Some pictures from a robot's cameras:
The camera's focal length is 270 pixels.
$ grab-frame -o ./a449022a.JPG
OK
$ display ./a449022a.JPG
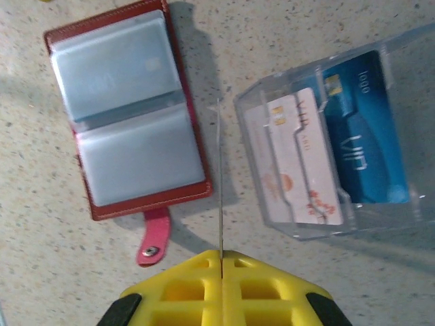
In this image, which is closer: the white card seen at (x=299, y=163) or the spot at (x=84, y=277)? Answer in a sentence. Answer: Of the white card seen at (x=299, y=163) and the spot at (x=84, y=277), the shallower in depth is the white card seen at (x=299, y=163).
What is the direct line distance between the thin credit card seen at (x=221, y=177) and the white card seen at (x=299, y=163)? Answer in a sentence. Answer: The white card seen at (x=299, y=163) lies at a distance from the thin credit card seen at (x=221, y=177) of about 6.5cm.
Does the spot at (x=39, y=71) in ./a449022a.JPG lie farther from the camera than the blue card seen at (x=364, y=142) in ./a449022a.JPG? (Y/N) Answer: Y
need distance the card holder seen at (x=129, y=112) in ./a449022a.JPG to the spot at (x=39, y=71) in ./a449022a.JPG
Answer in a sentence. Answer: Measured point to point, the card holder seen at (x=129, y=112) in ./a449022a.JPG and the spot at (x=39, y=71) in ./a449022a.JPG are 9.1cm apart.
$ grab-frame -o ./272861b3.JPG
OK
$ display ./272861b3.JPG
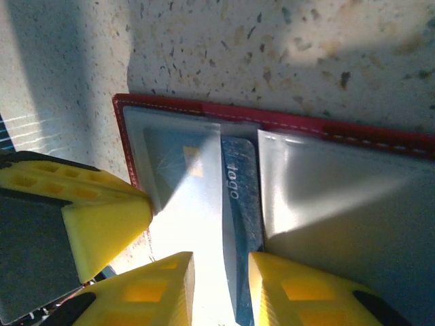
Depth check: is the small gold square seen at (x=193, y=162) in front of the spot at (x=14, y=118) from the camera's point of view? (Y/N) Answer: Y
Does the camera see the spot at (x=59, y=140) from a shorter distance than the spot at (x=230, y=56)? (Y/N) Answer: N
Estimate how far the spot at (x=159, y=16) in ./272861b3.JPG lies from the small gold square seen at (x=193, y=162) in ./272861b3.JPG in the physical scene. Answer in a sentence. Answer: Going straight from the small gold square seen at (x=193, y=162) in ./272861b3.JPG to the spot at (x=159, y=16) in ./272861b3.JPG covers 5.2cm.
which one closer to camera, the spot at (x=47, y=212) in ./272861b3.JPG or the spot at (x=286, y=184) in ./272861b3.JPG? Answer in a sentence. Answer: Comparing the spot at (x=47, y=212) in ./272861b3.JPG with the spot at (x=286, y=184) in ./272861b3.JPG, the nearer to the camera is the spot at (x=286, y=184) in ./272861b3.JPG.
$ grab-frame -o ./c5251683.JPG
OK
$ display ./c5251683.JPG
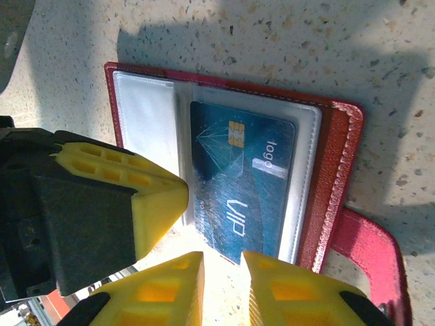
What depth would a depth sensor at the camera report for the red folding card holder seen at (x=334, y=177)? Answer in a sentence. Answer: The red folding card holder seen at (x=334, y=177) lies at roughly 9.5cm from the camera.
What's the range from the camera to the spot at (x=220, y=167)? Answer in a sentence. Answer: The estimated depth of the spot at (x=220, y=167) from the camera is 13.0cm.
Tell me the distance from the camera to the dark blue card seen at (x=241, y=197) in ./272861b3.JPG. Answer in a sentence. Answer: The distance between the lens and the dark blue card seen at (x=241, y=197) in ./272861b3.JPG is 8.7cm.
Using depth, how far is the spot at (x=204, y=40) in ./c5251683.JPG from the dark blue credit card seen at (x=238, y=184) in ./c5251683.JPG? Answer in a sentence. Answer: As the crow flies, the spot at (x=204, y=40) in ./c5251683.JPG to the dark blue credit card seen at (x=238, y=184) in ./c5251683.JPG is 6.8cm.
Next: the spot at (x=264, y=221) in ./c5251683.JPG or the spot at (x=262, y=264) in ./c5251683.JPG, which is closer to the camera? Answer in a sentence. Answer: Between the spot at (x=264, y=221) in ./c5251683.JPG and the spot at (x=262, y=264) in ./c5251683.JPG, the one that comes first in depth is the spot at (x=262, y=264) in ./c5251683.JPG.
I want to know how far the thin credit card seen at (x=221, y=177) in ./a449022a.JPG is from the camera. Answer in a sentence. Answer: The camera sees the thin credit card seen at (x=221, y=177) in ./a449022a.JPG at a depth of 21.1cm.
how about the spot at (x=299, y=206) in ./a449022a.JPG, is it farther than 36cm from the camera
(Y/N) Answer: N
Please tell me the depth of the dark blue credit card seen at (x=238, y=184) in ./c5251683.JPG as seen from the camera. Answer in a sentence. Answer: The dark blue credit card seen at (x=238, y=184) in ./c5251683.JPG is at a depth of 12.6cm.
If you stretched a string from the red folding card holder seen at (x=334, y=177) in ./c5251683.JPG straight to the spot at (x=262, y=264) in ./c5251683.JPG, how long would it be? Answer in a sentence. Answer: In the real scene, the red folding card holder seen at (x=334, y=177) in ./c5251683.JPG and the spot at (x=262, y=264) in ./c5251683.JPG are separated by 4.2cm, point to point.
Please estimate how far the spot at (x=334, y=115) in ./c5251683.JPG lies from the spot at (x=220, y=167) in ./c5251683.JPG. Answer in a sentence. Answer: The segment joining the spot at (x=334, y=115) in ./c5251683.JPG and the spot at (x=220, y=167) in ./c5251683.JPG has a length of 5.9cm.
